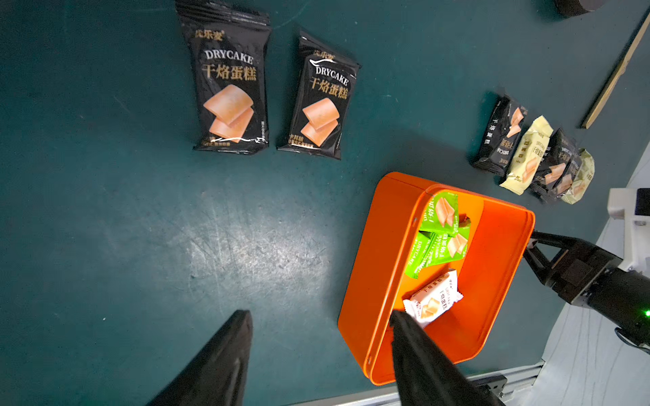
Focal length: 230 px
Which way should you move, and how far in each direction, so you point directly at the black cookie packet located at (502, 136)? -> In the wrist camera view, aligning the jaws with the black cookie packet located at (502, 136) takes a move of 202 mm to the right and 30 mm up.
Please report the left/right offset of the orange storage box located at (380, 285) from the gripper. -> The left/right displacement of the orange storage box relative to the tool tip is 51 mm to the right.
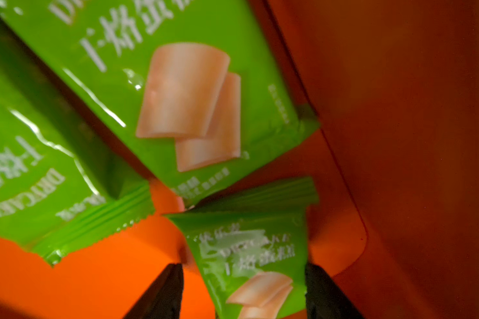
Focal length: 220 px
Which way should you move, and how far in each direction, so you point directly at the green cookie packet located at (246, 233)? -> In the wrist camera view, aligning the jaws with the green cookie packet located at (246, 233) takes a move of 1 mm to the right and 27 mm up.
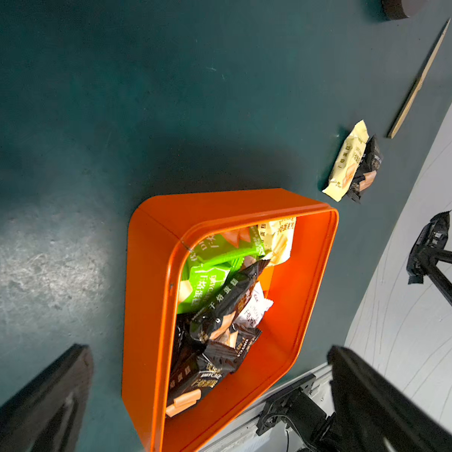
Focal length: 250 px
Which way should you move, and how far in each direction, so you point directly at the pale yellow packet located at (353, 146)? -> In the wrist camera view, aligning the jaws with the pale yellow packet located at (353, 146) takes a move of 172 mm to the right and 24 mm up.
